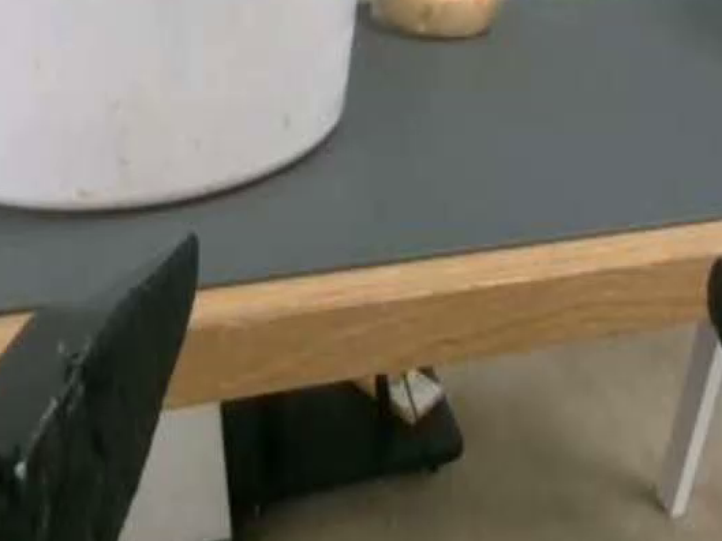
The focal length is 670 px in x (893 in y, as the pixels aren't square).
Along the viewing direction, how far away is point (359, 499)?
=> approx. 127.5 cm
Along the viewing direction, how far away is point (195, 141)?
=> approx. 25.2 cm
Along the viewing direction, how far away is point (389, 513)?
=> approx. 124.5 cm
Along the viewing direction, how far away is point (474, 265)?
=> approx. 23.1 cm
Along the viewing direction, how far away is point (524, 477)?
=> approx. 131.1 cm
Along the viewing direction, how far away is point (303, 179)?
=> approx. 28.4 cm
